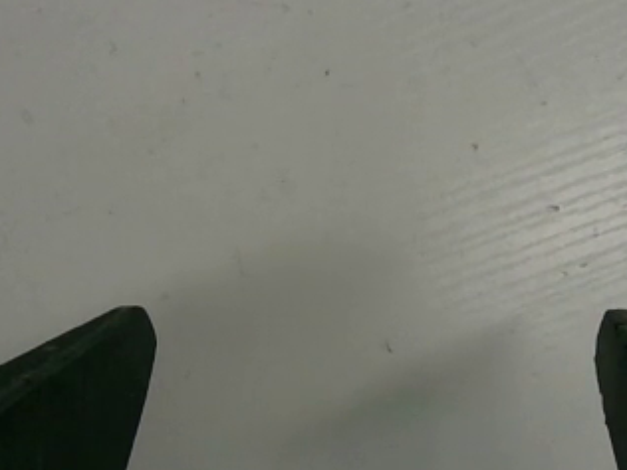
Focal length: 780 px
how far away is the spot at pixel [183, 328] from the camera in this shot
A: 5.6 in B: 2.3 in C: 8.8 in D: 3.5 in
C
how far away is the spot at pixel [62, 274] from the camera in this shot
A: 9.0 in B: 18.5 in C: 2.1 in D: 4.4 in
A
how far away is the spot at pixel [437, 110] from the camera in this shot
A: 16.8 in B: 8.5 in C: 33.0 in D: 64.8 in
B
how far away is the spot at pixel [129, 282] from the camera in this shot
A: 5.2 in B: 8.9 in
B
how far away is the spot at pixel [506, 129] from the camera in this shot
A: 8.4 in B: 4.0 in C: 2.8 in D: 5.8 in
A
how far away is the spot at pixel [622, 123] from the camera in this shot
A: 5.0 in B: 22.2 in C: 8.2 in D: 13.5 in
C
